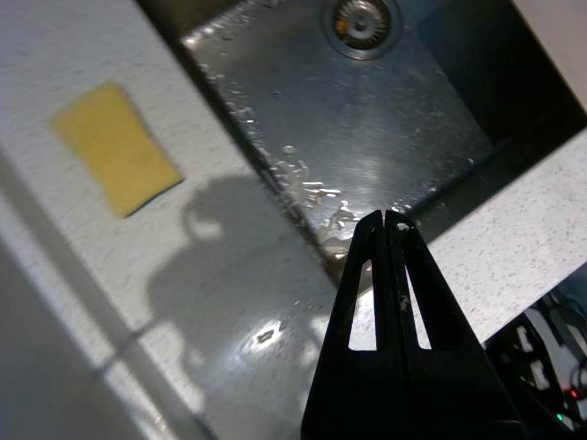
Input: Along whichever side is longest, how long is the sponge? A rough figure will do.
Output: 10 cm
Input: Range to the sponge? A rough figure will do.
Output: 34 cm
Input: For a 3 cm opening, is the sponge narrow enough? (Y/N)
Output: N
